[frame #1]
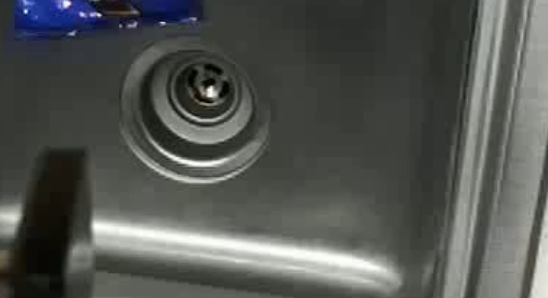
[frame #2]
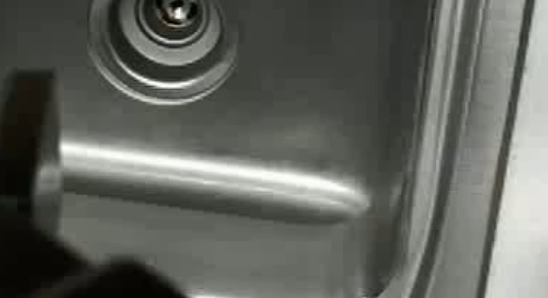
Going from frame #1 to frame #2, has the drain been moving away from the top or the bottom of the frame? The bottom
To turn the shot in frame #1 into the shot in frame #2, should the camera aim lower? Yes
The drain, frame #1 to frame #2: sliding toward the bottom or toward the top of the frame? Toward the top
